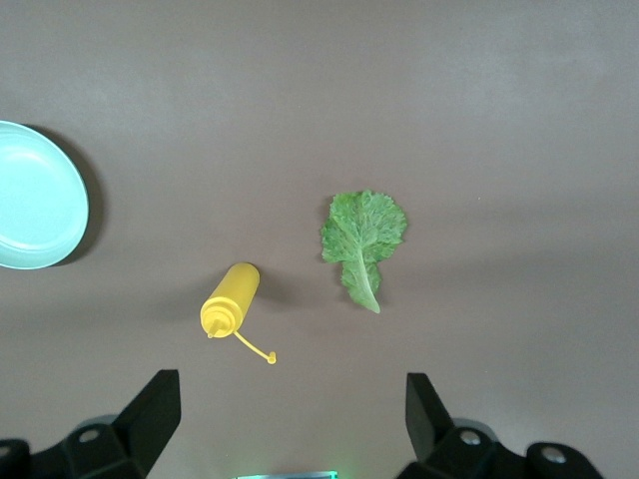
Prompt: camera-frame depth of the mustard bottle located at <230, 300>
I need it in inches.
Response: approximately 17.0 inches

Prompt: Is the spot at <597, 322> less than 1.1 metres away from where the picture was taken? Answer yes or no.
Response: yes

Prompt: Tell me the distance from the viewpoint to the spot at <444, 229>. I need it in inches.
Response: approximately 21.7 inches

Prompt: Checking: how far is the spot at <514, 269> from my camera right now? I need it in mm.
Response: approximately 567 millimetres

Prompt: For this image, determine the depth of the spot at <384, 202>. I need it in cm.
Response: approximately 53.2 centimetres

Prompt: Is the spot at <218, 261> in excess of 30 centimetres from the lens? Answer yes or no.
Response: yes

